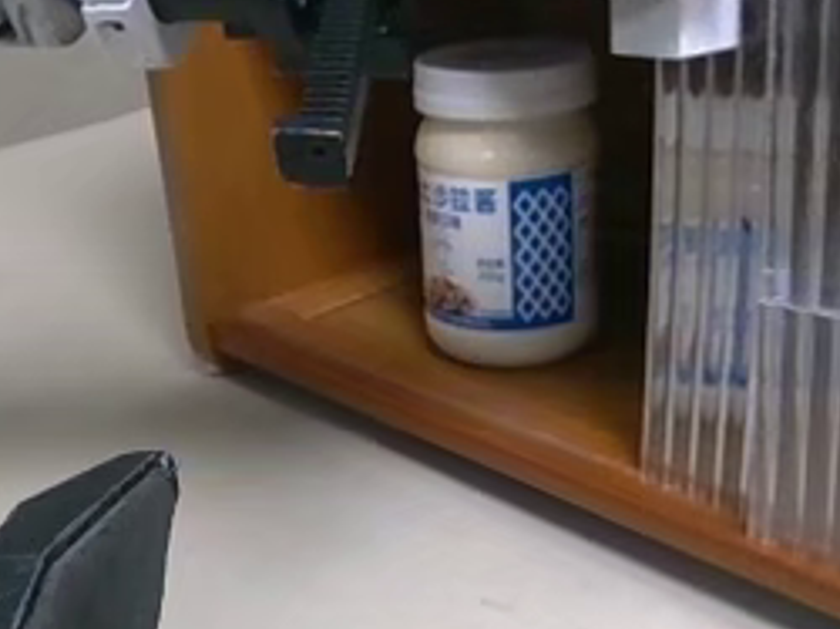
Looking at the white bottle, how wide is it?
That'd be about 5.0 cm.

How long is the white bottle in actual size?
I'd guess 9.4 cm.

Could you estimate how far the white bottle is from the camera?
About 37.5 cm.

